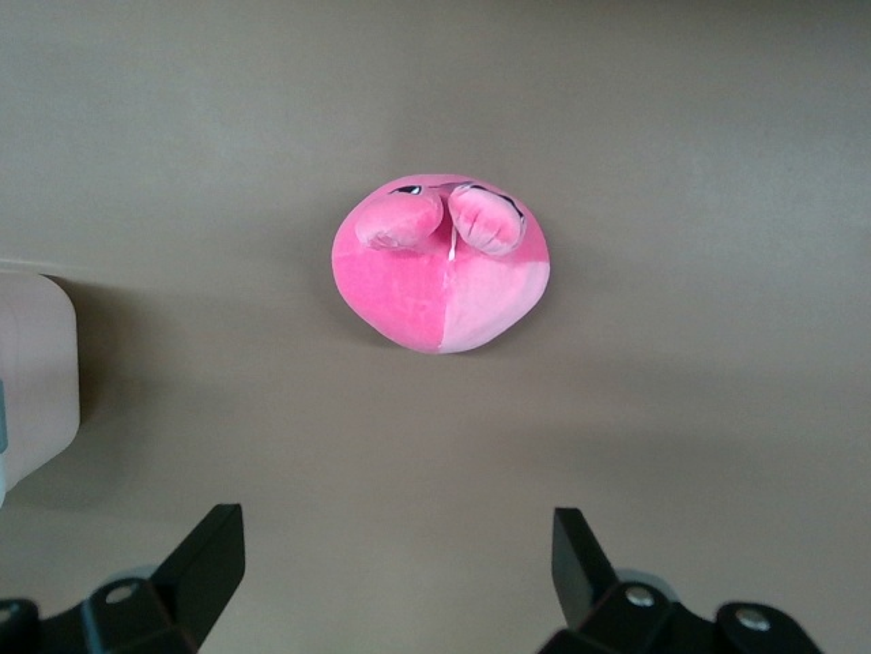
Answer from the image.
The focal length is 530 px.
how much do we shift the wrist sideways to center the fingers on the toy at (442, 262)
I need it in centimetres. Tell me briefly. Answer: Close to 1.6 cm right.
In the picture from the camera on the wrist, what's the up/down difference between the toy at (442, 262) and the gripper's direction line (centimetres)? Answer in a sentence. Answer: Jog 8.2 cm up.
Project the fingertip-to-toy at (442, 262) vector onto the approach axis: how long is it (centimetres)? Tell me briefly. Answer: 22.8 cm ahead.
